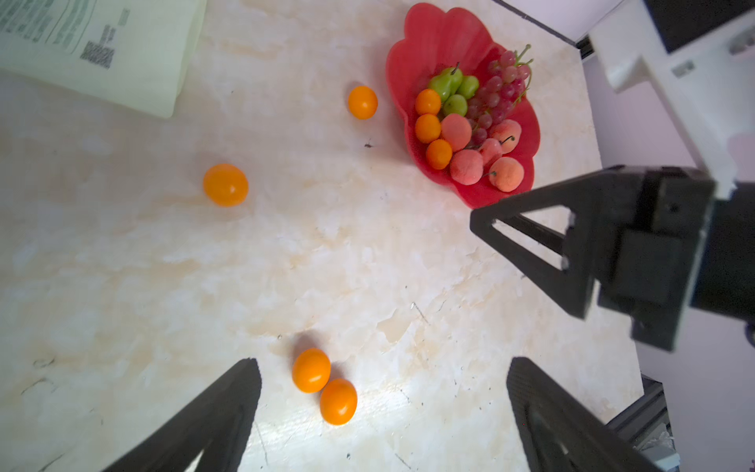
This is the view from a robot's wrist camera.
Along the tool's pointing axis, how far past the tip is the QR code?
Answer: 167 mm.
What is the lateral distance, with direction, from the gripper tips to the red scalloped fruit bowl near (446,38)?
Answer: Right 92 mm.
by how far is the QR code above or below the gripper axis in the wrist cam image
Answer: Up 106 mm.
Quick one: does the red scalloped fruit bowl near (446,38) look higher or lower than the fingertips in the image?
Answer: Higher.
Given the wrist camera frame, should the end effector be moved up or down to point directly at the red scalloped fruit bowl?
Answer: Up.
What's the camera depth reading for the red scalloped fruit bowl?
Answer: 350 mm.
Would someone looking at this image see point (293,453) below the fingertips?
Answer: Yes.
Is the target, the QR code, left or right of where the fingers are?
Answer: Left.
